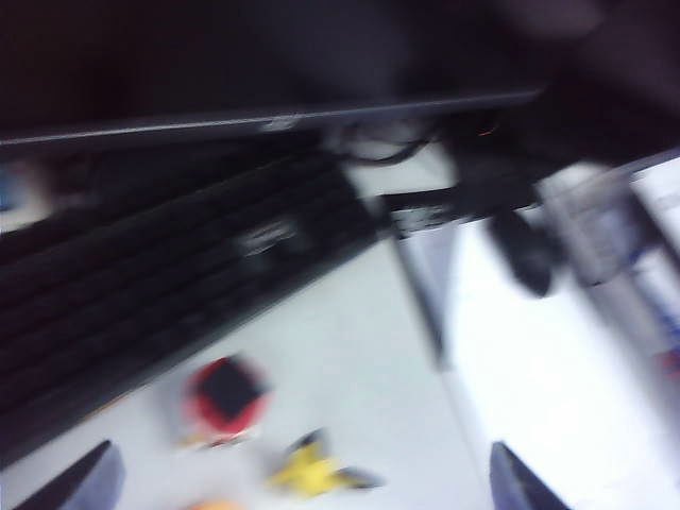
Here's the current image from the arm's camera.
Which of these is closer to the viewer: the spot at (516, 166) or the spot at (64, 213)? The spot at (64, 213)
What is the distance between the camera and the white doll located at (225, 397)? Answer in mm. Around 316 mm
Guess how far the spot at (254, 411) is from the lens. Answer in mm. Around 320 mm
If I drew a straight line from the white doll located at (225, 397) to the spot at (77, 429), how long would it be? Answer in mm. Around 100 mm
